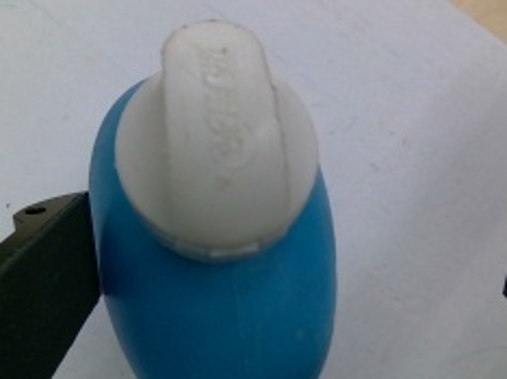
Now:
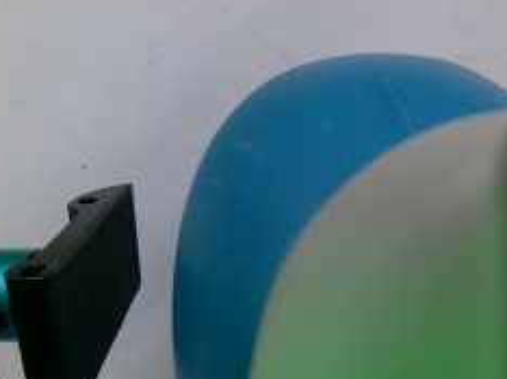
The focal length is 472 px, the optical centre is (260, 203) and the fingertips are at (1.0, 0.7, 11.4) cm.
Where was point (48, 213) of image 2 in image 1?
out of view
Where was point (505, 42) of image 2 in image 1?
[345, 93]
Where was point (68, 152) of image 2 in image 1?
out of view
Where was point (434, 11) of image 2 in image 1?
[291, 72]
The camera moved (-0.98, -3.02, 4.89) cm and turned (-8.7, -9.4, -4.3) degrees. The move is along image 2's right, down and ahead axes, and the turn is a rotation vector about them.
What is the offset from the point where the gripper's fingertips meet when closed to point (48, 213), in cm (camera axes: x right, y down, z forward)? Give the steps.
Same point in image 1: out of view, so can't triangulate
Depth ~ 21.5 cm
Right of the camera = (x - centre x) * depth / focal length = (48 - 260) * 21.5 / 472 = -9.7 cm
Down from the camera = (y - centre y) * depth / focal length = (213 - 203) * 21.5 / 472 = 0.5 cm
Offset = (right, down, depth) - fingertips = (-9.7, 0.5, 21.5) - (1.0, 0.7, 11.4) = (-10.7, -0.2, 10.1) cm
Between the fingers? no
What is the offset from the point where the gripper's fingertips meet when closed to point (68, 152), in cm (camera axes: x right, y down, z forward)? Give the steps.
Same point in image 1: out of view, so can't triangulate
Depth ~ 21.9 cm
Right of the camera = (x - centre x) * depth / focal length = (68 - 260) * 21.9 / 472 = -8.9 cm
Down from the camera = (y - centre y) * depth / focal length = (152 - 203) * 21.9 / 472 = -2.4 cm
Offset = (right, down, depth) - fingertips = (-8.9, -2.4, 21.9) - (1.0, 0.7, 11.4) = (-9.9, -3.1, 10.5) cm
Between the fingers? no
